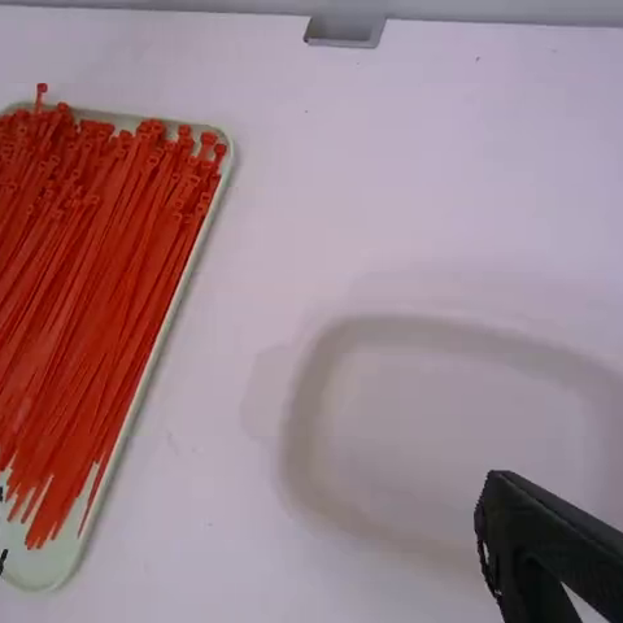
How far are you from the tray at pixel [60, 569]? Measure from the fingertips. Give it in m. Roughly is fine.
Approximately 0.31 meters.
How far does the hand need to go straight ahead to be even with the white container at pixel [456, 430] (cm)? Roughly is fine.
Approximately 18 centimeters.
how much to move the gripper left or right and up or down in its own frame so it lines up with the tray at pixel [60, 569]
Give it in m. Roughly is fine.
Left 0.12 meters; down 0.24 meters.
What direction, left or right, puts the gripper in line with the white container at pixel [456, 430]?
Right.
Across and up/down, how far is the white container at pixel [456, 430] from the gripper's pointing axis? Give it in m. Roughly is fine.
Right 0.13 meters; down 0.12 meters.
